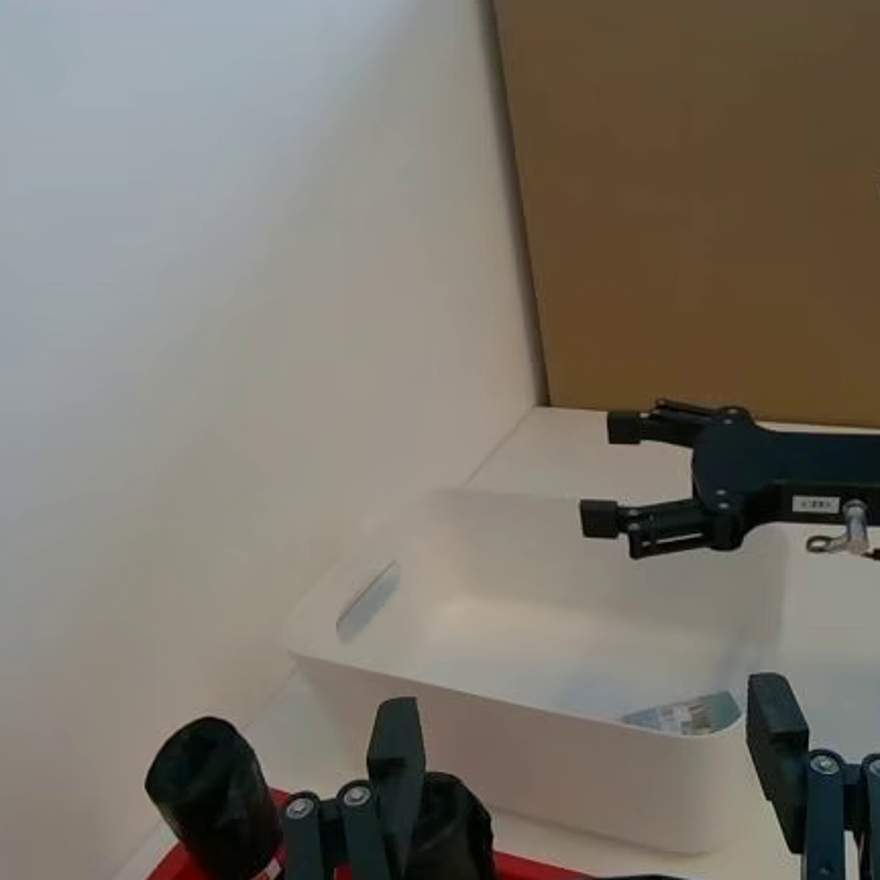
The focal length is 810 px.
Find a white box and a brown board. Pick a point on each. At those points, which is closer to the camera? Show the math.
White box: at (522, 628), depth ≈ 64.5 cm
Brown board: at (713, 123), depth ≈ 79.5 cm
Compare the depths: 64.5 < 79.5
Answer: white box
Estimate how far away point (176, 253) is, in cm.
51.1
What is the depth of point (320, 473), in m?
0.657
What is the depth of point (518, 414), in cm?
99.1
